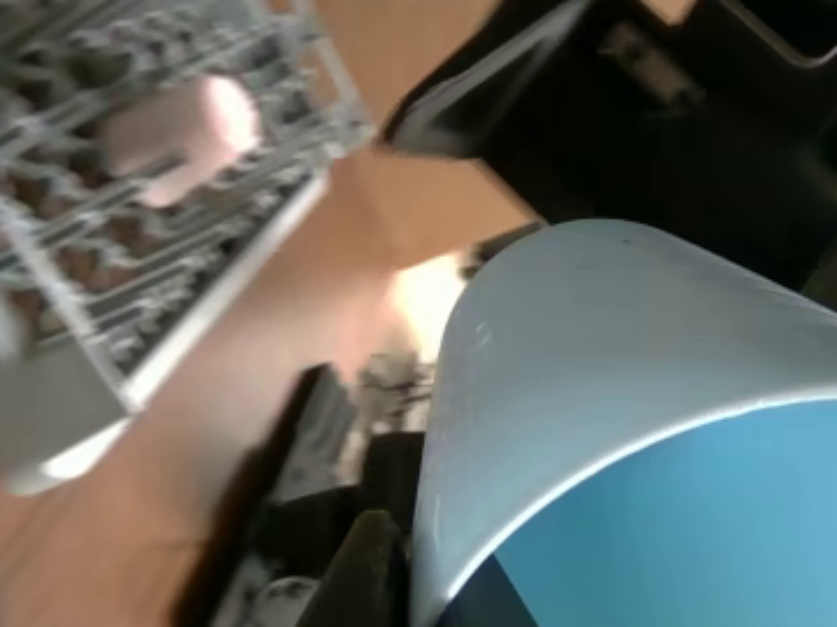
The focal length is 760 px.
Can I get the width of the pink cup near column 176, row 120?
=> 6.8 centimetres or so.
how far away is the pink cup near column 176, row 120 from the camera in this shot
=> 49.4 centimetres, roughly.
